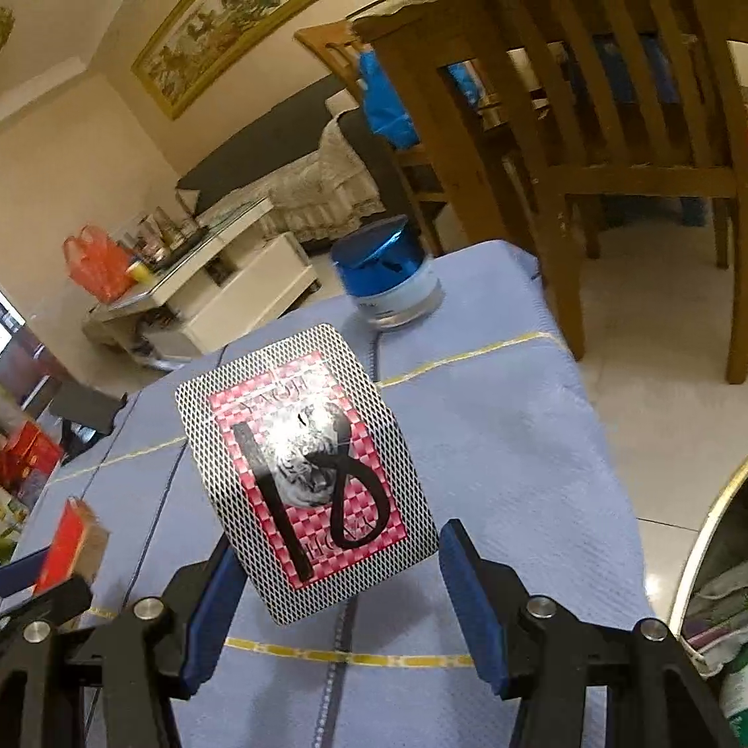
<question>Width of the playing-card box please.</question>
<answer>5.2 cm</answer>
<question>Longest visible extent of the playing-card box?</question>
<answer>7.3 cm</answer>
<question>What distance separates the playing-card box from the camera?</question>
<answer>10.1 cm</answer>
